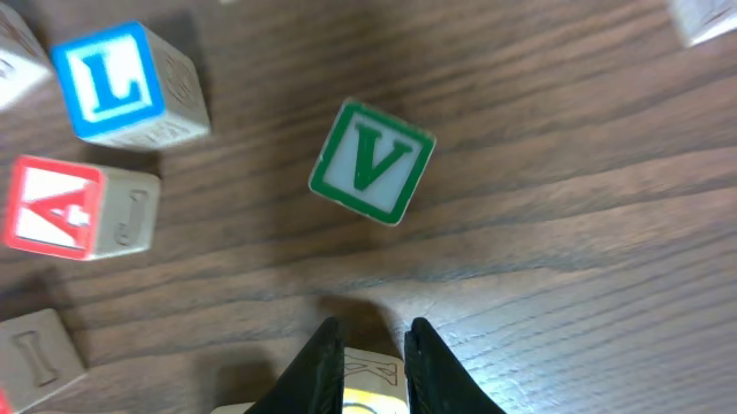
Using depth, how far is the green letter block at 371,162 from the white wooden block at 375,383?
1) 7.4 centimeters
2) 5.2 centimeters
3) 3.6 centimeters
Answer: 1
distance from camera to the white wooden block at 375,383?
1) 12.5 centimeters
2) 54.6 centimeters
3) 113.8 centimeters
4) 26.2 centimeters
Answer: 1
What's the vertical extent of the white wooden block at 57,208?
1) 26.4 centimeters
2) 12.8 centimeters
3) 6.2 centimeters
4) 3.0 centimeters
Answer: 4
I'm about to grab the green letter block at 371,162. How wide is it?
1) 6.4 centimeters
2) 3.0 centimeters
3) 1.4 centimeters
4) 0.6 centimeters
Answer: 2
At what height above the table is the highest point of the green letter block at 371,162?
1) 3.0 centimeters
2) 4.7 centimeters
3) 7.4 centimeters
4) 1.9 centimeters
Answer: 1
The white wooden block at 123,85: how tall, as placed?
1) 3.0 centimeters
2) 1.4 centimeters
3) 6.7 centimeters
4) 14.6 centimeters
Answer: 1
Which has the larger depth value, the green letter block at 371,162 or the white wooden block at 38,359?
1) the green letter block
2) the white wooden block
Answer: 2
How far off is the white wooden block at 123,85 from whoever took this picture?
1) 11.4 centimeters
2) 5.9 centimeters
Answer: 1
